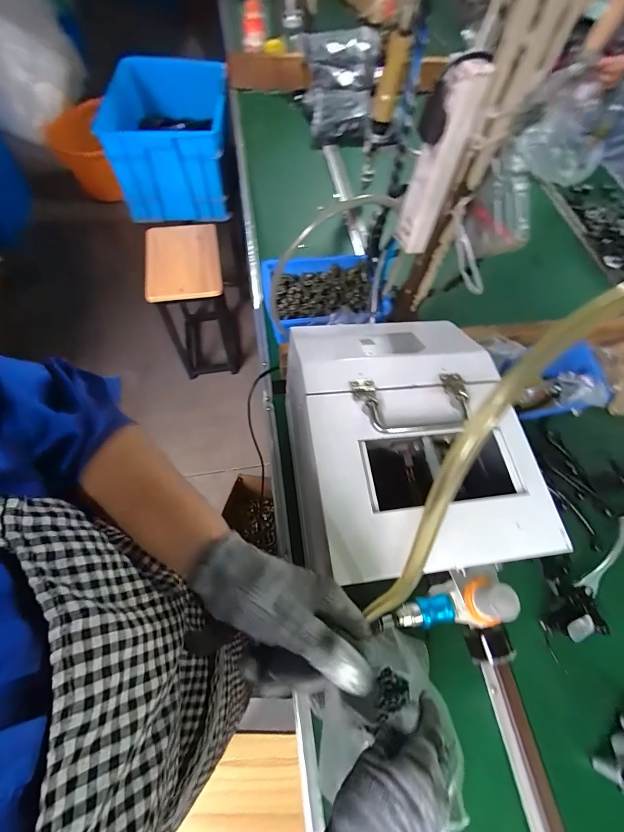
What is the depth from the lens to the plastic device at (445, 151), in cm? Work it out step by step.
Opposite edges: (473, 51), (401, 249)
Actual span across the view ≈ 25.6 cm
Span in the image = √((473 - 401)² + (249 - 51)²) = 211 px
Focal length ≈ 350 px
Distance = focal length · actual span / span in the image = 350 · 25.6 / 211 = 42.5 cm
